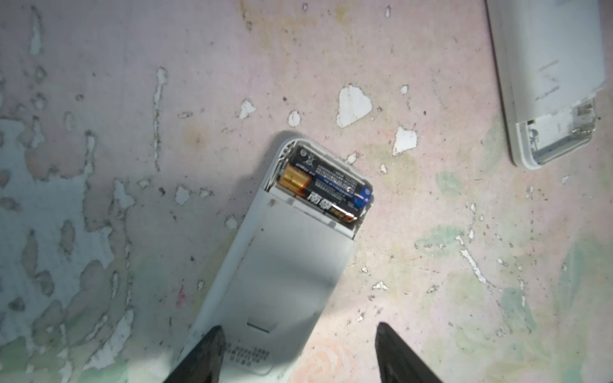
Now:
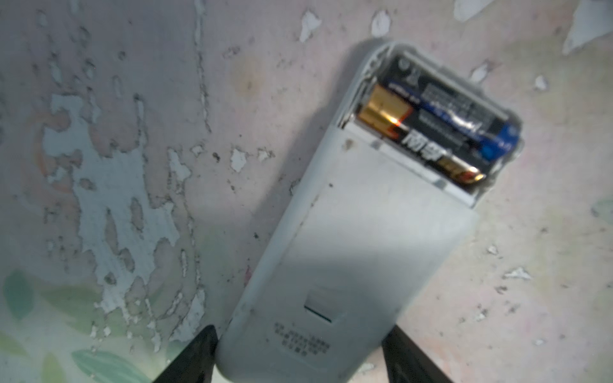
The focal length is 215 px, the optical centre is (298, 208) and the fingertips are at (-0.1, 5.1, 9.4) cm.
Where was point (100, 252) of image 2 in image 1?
[10, 275]
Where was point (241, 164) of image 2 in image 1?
[184, 198]
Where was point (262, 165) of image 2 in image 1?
[202, 201]
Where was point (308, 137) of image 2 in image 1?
[242, 184]
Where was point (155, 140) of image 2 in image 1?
[102, 171]
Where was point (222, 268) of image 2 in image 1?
[155, 288]
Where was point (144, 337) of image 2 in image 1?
[49, 369]
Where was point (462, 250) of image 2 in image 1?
[347, 270]
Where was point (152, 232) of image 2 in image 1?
[83, 254]
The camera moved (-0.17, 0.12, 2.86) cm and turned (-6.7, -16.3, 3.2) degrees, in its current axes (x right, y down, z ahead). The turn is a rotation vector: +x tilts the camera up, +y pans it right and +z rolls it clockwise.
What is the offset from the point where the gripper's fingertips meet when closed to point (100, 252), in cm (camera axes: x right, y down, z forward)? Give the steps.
In image 1: (10, 275)
Lens distortion: small
Without the rotation = (10, 275) rotated by (6.7, 16.3, -3.2) degrees = (143, 245)
Disparity in x = 143 - 100 = 43 px
Pixels from centre = 143 - 298 = -155 px
Depth = (focal length * move right - pixels from centre * move ahead) / disparity = (215 * (-0.17) - (-155) * 2.86) / 43 = (-36.55 - (-443.3)) / 43 = 406.75 / 43 = 9.5 cm
Right of the camera: about -8.8 cm
Down from the camera: about 1.7 cm
Offset = (right, down, depth) - fingertips = (-8.8, 1.7, 9.5) - (-0.1, 5.1, 9.4) = (-8.7, -3.4, 0.1) cm
Between the fingers? no
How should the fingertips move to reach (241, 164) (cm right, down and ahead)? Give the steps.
In image 1: (184, 198)
Lens distortion: small, but non-square pixels can throw off triangulation
Depth by eye: about 8.4 cm
Right of the camera = (x - centre x) * depth / focal length = (241 - 298) * 8.4 / 215 = -2.2 cm
Down from the camera = (y - centre y) * depth / focal length = (164 - 208) * 8.4 / 215 = -1.7 cm
Offset = (right, down, depth) - fingertips = (-2.2, -1.7, 8.4) - (-0.1, 5.1, 9.4) = (-2.1, -6.8, -1.0) cm
Between the fingers? no
